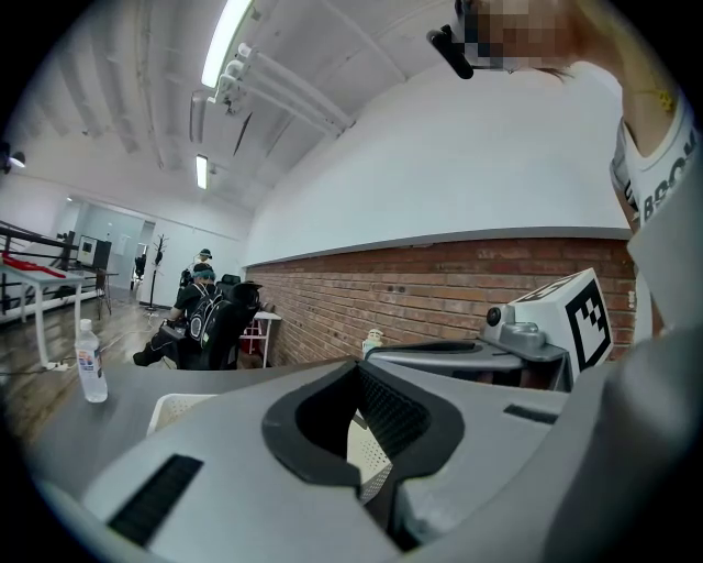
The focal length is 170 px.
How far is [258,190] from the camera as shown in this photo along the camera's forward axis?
10.752 feet

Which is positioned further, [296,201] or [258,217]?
[258,217]

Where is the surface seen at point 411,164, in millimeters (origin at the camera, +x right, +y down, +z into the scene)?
(322, -636, 784)

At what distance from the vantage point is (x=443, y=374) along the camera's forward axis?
91 mm

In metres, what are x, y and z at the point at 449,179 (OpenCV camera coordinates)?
(0.437, -0.451, 0.624)

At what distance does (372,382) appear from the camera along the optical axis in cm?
8.8

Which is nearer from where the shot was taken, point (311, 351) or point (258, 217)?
point (311, 351)

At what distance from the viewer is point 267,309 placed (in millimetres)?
2056

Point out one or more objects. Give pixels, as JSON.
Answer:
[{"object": "bottle", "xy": [90, 360]}, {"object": "box", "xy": [371, 449]}]

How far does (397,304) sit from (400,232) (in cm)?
36.9

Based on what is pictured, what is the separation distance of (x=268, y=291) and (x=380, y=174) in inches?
84.91

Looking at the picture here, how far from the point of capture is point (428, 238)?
0.696 meters

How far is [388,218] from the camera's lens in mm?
836

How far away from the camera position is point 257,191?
3.302m

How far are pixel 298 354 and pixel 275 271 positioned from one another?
130.7 cm

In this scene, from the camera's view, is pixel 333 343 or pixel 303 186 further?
pixel 303 186

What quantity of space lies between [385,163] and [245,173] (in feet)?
10.784

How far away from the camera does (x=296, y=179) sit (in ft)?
6.876
